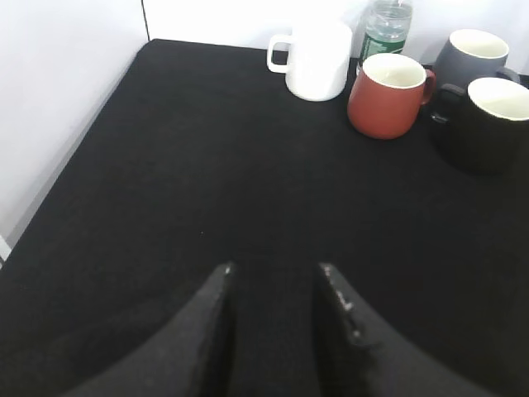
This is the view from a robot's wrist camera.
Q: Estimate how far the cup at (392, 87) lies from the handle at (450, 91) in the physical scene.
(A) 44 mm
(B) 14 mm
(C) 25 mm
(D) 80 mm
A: D
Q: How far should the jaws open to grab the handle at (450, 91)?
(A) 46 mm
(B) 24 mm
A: B
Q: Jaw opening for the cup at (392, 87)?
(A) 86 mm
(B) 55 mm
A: A
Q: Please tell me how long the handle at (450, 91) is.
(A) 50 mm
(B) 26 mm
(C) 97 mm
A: A
